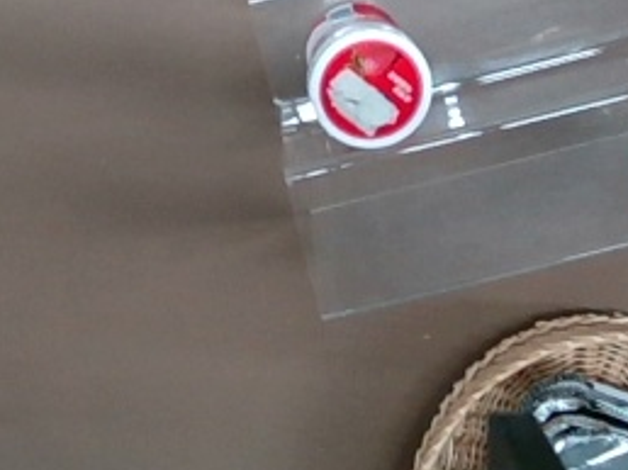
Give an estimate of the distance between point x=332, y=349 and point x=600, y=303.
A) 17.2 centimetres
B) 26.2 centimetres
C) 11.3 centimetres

A

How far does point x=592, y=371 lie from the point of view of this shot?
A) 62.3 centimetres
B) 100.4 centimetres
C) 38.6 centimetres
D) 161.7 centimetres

A

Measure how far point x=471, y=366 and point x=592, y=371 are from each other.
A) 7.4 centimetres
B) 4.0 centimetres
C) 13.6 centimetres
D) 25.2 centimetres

A

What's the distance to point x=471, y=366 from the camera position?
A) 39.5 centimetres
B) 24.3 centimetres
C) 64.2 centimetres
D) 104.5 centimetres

C

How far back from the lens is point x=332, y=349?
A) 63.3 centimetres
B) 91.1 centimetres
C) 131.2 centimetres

A

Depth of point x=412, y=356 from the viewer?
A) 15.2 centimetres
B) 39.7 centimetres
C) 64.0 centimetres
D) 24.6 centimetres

C

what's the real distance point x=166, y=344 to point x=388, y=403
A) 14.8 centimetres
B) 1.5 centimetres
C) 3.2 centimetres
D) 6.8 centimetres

A

